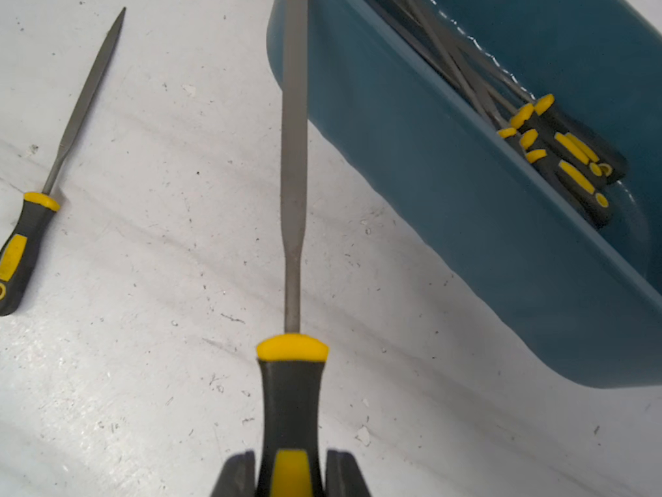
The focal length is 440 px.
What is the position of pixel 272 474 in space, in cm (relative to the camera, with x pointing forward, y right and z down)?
(7.6, -1.0, 3.6)

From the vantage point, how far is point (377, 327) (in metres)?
0.245

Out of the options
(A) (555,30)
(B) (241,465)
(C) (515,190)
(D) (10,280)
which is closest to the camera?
(B) (241,465)

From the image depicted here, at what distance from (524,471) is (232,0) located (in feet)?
0.983

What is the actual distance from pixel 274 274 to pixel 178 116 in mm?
101

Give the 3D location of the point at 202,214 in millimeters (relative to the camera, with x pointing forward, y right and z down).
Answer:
(238, -72, -18)

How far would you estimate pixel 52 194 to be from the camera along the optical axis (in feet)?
0.745

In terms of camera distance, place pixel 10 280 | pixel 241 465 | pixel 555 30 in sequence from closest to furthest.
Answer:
pixel 241 465, pixel 10 280, pixel 555 30

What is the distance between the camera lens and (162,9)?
250 mm

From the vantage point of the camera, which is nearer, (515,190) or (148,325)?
(515,190)

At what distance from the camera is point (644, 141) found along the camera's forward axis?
25.8 cm

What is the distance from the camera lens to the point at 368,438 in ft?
0.779

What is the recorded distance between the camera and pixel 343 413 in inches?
9.32

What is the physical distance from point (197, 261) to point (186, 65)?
4.27 inches

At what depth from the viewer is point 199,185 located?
0.240 metres

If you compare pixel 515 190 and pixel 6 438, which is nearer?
pixel 515 190

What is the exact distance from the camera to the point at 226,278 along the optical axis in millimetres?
236

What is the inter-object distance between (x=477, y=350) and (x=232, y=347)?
0.135 metres

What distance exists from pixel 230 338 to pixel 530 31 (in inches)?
8.84

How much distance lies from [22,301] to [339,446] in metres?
0.181

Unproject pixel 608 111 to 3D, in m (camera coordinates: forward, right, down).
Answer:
(0.259, 0.156, -0.073)

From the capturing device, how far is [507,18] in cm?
24.1

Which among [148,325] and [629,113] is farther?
[629,113]
